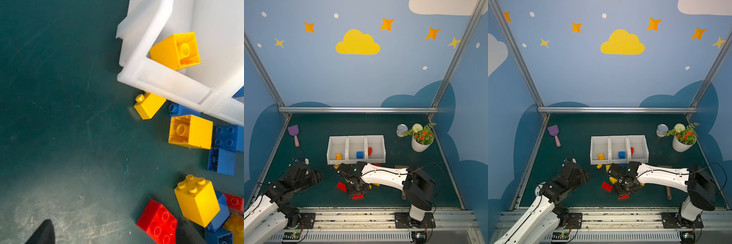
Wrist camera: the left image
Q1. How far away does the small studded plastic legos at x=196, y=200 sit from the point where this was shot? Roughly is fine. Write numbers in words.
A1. Two hundred nine millimetres.

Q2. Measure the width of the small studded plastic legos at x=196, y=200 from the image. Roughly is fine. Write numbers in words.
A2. Forty-three millimetres.

